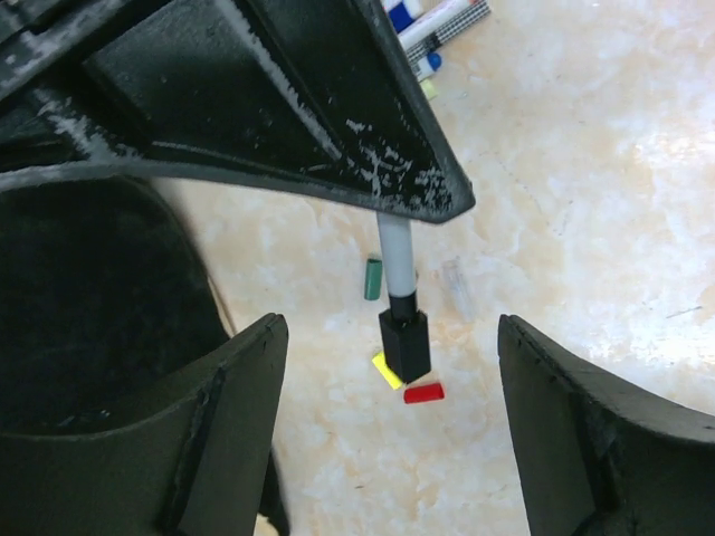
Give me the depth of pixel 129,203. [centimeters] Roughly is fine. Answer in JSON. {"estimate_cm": 38}
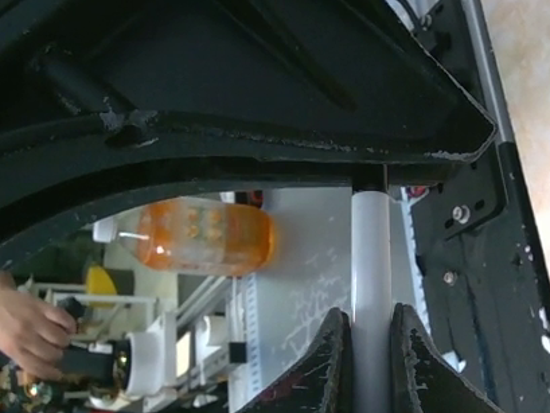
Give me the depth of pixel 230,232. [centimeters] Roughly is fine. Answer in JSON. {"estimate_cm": 73}
